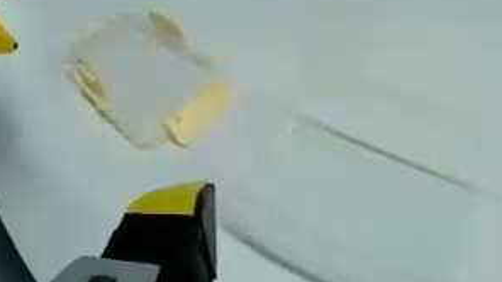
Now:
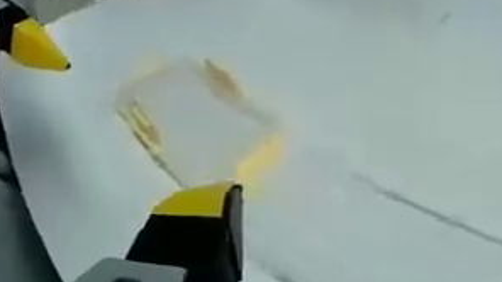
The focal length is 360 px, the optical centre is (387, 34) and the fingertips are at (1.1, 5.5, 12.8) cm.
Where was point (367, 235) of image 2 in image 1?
[320, 180]
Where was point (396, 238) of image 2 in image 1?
[350, 183]
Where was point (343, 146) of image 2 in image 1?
[292, 92]
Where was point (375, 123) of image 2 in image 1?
[325, 67]
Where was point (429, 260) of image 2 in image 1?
[387, 205]
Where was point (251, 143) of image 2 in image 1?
[196, 88]
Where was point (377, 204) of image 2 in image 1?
[330, 149]
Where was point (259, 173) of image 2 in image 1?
[203, 118]
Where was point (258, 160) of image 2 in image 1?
[203, 105]
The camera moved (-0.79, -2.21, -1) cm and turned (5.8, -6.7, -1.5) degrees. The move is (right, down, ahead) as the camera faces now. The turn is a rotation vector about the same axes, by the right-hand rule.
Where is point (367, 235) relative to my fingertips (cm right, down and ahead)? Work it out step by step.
In image 1: (320, 180)
Lens distortion: too large to triangulate
Estimated depth ≈ 22.7 cm
Right of the camera ≈ -1.4 cm
Down from the camera ≈ 14.2 cm
From the fingertips = (right, down, depth) - fingertips = (-1.4, 14.2, 22.7) - (1.1, 5.5, 12.8) = (-2.5, 8.7, 9.9) cm
Would the fingertips close on that exact spot? no
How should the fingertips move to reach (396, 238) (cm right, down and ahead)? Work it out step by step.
In image 1: (350, 183)
Lens distortion: too large to triangulate
Estimated depth ≈ 22.7 cm
Right of the camera ≈ 0.6 cm
Down from the camera ≈ 14.5 cm
From the fingertips = (right, down, depth) - fingertips = (0.6, 14.5, 22.7) - (1.1, 5.5, 12.8) = (-0.5, 9.0, 9.9) cm
Would the fingertips close on that exact spot? no
